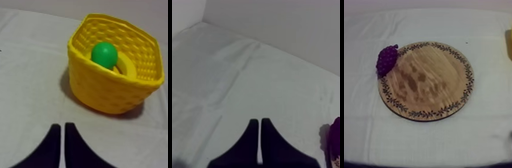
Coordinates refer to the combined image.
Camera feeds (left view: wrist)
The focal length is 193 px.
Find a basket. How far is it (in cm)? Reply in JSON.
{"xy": [106, 93], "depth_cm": 30.7}
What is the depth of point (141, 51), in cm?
42.9
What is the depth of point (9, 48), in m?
0.44
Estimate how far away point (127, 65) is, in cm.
42.5
